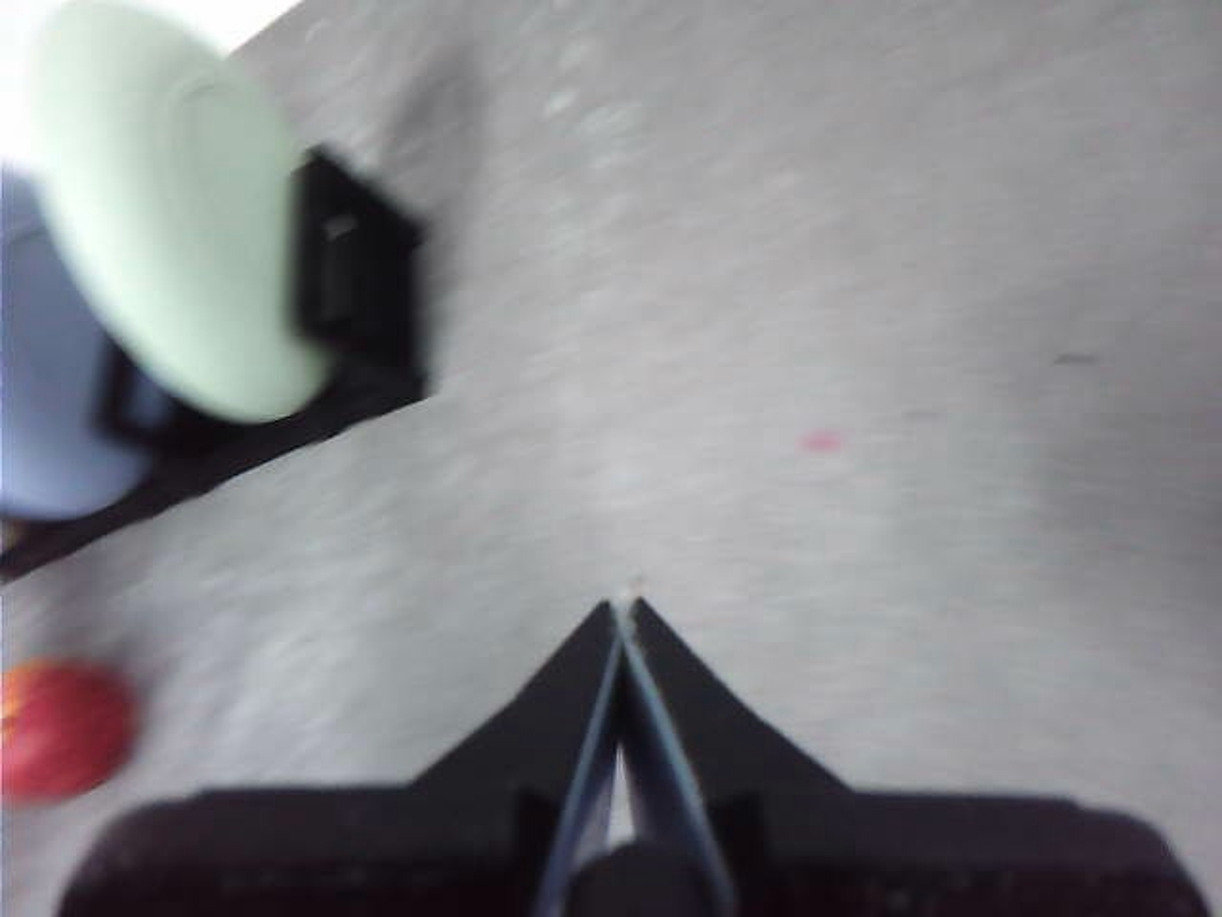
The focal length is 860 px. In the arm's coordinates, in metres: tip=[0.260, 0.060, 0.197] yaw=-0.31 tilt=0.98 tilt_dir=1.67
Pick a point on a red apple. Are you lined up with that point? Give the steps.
Red apple: at (69, 715)
Where the gripper would land, going straight down: (912, 777)
Offset right in the image ~ -0.404 m
Offset up in the image ~ 0.047 m
Image right, in the arm's axes = (cos(yaw), sin(yaw)) = (cos(-0.31), sin(-0.31)) = (0.952, -0.305)
Image up, in the arm's axes = (-sin(yaw), cos(yaw)) = (0.305, 0.952)
Move = offset right * image right + offset up * image up = -0.404 * (0.952, -0.305) + 0.047 * (0.305, 0.952) = (-0.370, 0.168) m
Goal = tip + move = (0.260, 0.060) + (-0.370, 0.168) = (-0.110, 0.228) m
Length of the move = sqrt((-0.370)**2 + 0.168**2) = 0.406 m
Lined up (within 0.02 m)? 0.406 >= 0.02, so no
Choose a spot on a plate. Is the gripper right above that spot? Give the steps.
Plate: at (167, 157)
Where the gripper would land, going straight down: (912, 777)
Offset right in the image ~ -0.232 m
Offset up in the image ~ 0.236 m
Image right, in the arm's axes = (cos(yaw), sin(yaw)) = (cos(-0.31), sin(-0.31)) = (0.952, -0.305)
Image up, in the arm's axes = (-sin(yaw), cos(yaw)) = (0.305, 0.952)
Move = offset right * image right + offset up * image up = -0.232 * (0.952, -0.305) + 0.236 * (0.305, 0.952) = (-0.149, 0.295) m
Goal = tip + move = (0.260, 0.060) + (-0.149, 0.295) = (0.111, 0.355) m
Length of the move = sqrt((-0.149)**2 + 0.295**2) = 0.330 m
Lined up (within 0.02 m)? 0.330 >= 0.02, so no
